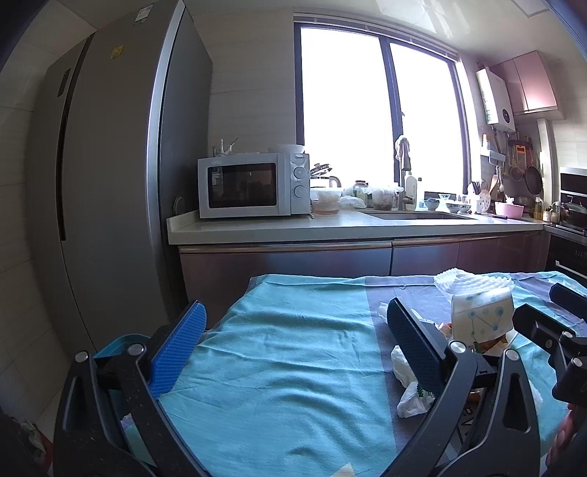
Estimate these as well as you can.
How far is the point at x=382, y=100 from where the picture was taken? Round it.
From the lens, the point at x=382, y=100 is about 127 centimetres away.
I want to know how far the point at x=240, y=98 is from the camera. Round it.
The z-distance from the camera to the point at x=240, y=98 is 109 centimetres.
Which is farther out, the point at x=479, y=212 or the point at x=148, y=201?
From the camera's viewpoint, the farther of the point at x=479, y=212 and the point at x=148, y=201 is the point at x=479, y=212.
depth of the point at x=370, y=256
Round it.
The picture puts the point at x=370, y=256 at a depth of 73 centimetres.
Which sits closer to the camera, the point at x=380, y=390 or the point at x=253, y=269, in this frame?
Looking at the point at x=380, y=390 and the point at x=253, y=269, the camera sits closer to the point at x=380, y=390.
